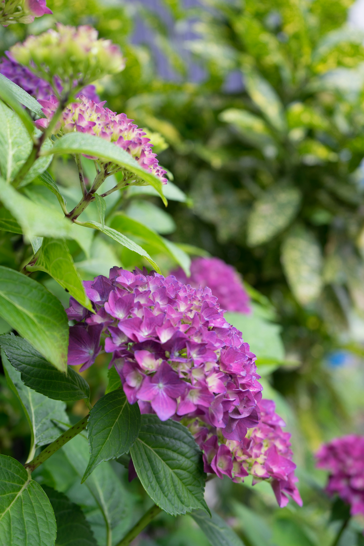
<question>What is the true length of the unopened hydrangea bud at (69, 55), not its size in pixels?
A: 4.7 in
B: 2.9 in
C: 1.8 in</question>
<answer>B</answer>
<question>Width of the out-of-focus purple flower at (104, 129) please.
A: 16.4 in
B: 2.2 in
C: 8.3 in
D: 4.3 in</question>
<answer>D</answer>
<question>What's the depth of the unopened hydrangea bud at (69, 55) in this frame?
A: 29.4 in
B: 13.3 in
C: 43.7 in
D: 19.8 in</question>
<answer>B</answer>
